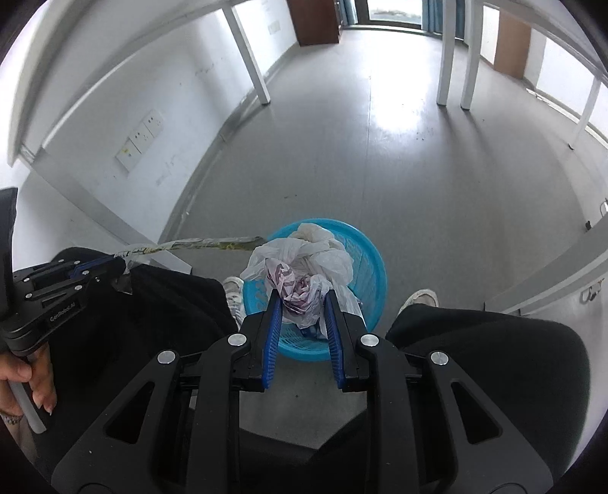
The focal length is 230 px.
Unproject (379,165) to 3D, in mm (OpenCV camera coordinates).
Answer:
(297, -285, 831)

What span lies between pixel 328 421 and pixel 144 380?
0.624 meters

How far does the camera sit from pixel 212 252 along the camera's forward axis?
0.805 m

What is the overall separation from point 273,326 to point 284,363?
581 millimetres

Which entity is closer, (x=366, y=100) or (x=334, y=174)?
(x=334, y=174)

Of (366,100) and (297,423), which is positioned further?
(366,100)

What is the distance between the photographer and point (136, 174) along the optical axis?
0.652 meters

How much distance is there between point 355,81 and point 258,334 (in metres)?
1.569

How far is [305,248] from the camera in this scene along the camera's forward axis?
12.9 centimetres

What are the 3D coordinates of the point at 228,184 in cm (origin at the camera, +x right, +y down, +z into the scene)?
(-31.3, -23.8, 95.1)

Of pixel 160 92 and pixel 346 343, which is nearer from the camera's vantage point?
pixel 346 343

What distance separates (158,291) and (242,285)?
1.156ft

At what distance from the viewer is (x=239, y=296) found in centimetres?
63.4

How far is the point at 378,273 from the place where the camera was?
40.1 cm

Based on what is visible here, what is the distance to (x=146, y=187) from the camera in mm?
713

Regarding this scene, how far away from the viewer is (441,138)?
841 mm

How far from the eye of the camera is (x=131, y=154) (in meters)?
0.611

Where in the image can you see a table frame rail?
(551,281)
